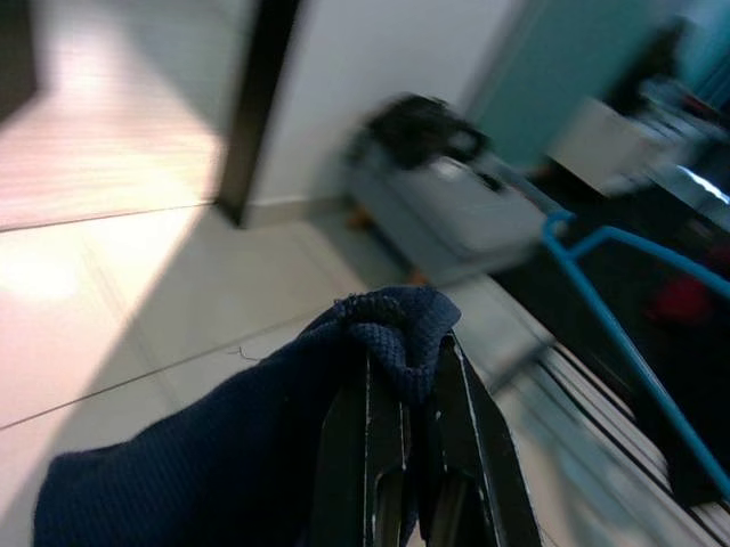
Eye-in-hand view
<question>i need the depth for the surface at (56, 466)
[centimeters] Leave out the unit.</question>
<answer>10.5</answer>
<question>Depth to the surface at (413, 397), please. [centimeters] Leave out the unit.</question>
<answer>7.4</answer>
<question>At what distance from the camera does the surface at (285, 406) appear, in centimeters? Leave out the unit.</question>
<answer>9.5</answer>
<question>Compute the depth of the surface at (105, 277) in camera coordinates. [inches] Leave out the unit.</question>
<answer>38.4</answer>
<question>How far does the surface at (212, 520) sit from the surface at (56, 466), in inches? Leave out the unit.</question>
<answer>1.7</answer>
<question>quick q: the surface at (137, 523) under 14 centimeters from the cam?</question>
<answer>Yep</answer>
